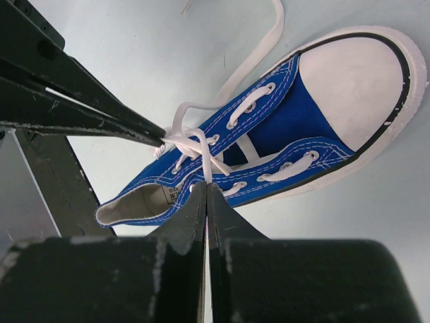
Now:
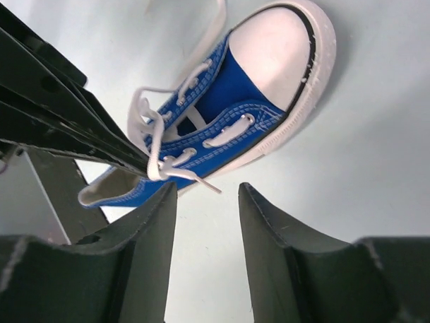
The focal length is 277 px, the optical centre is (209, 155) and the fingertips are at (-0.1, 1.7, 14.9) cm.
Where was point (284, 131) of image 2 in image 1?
[347, 170]
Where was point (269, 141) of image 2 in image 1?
[327, 178]
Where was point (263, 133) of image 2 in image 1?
[324, 170]
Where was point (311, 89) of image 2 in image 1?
[391, 132]
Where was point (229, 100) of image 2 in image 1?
[292, 133]
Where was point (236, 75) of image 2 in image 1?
[304, 107]
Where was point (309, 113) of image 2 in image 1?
[379, 153]
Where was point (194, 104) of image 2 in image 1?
[248, 131]
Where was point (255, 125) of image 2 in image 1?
[317, 162]
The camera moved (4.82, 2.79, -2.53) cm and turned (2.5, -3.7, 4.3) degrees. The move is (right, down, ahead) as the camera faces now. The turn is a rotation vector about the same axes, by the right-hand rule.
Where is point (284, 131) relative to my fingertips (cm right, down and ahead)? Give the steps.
Same point in image 1: (347, 170)
Lens distortion: small
Corrected for the turn = (347, 170) rotated by (-2.5, 3.7, -4.3) degrees = (372, 171)
Disparity in x = 372 - 284 = 88 px
Pixels from centre = 372 - 209 = 163 px
Depth = (focal length * move right - pixels from centre * move ahead) / disparity = (277 * 4.82 - 163 * (-2.53)) / 88 = (1335.14 - (-412.39)) / 88 = 1747.53 / 88 = 19.9 cm
Right of the camera = (x - centre x) * depth / focal length = (284 - 209) * 19.9 / 277 = 5.4 cm
Down from the camera = (y - centre y) * depth / focal length = (131 - 155) * 19.9 / 277 = -1.7 cm
From the fingertips = (right, down, depth) - fingertips = (5.4, -1.7, 19.9) - (-0.1, 1.7, 14.9) = (5.5, -3.4, 5.0) cm
Would closing now pinch that exact spot? no
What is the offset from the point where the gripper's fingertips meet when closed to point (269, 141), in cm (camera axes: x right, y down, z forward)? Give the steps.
Same point in image 1: (327, 178)
Lens distortion: small
Corrected for the turn = (327, 178) rotated by (-2.5, 3.7, -4.3) degrees = (351, 181)
Disparity in x = 351 - 269 = 82 px
Pixels from centre = 351 - 209 = 142 px
Depth = (focal length * move right - pixels from centre * move ahead) / disparity = (277 * 4.82 - 142 * (-2.53)) / 82 = (1335.14 - (-359.26)) / 82 = 1694.4 / 82 = 20.7 cm
Right of the camera = (x - centre x) * depth / focal length = (269 - 209) * 20.7 / 277 = 4.5 cm
Down from the camera = (y - centre y) * depth / focal length = (141 - 155) * 20.7 / 277 = -1.0 cm
From the fingertips = (right, down, depth) - fingertips = (4.5, -1.0, 20.7) - (-0.1, 1.7, 14.9) = (4.6, -2.7, 5.8) cm
Would closing now pinch that exact spot? no
